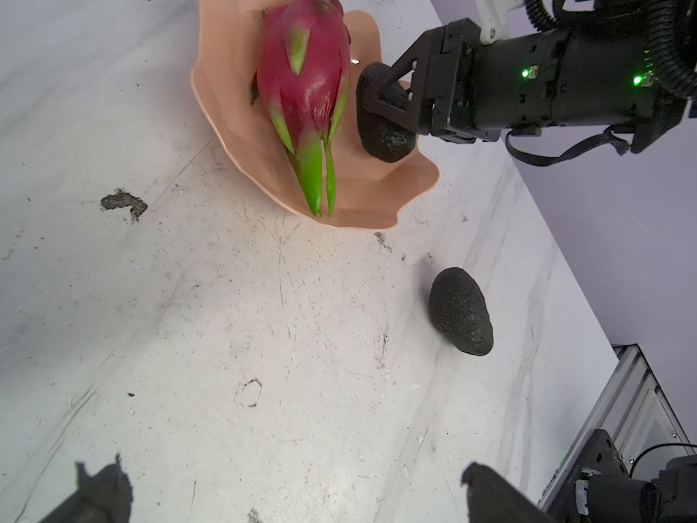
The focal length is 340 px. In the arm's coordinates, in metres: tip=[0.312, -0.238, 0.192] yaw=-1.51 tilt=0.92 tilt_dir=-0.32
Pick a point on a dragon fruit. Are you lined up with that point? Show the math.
Dragon fruit: at (305, 83)
Where the gripper would land if lowered vertically: (199, 451)
Gap right in the picture ~ 0.044 m
Gap up in the picture ~ 0.257 m
Picture right, in the arm's axes = (cos(yaw), sin(yaw)) = (cos(-1.51), sin(-1.51)) = (0.061, -0.998)
Picture up, in the arm's axes = (-sin(yaw), cos(yaw)) = (0.998, 0.061)
Move = gap right * picture right + gap up * picture up = 0.044 * (0.061, -0.998) + 0.257 * (0.998, 0.061) = (0.259, -0.028) m
Goal = tip + move = (0.312, -0.238) + (0.259, -0.028) = (0.571, -0.266) m
Distance to move = sqrt(0.259**2 + (-0.028)**2) = 0.261 m
Lined up (within 0.02 m)? 0.261 >= 0.02, so no
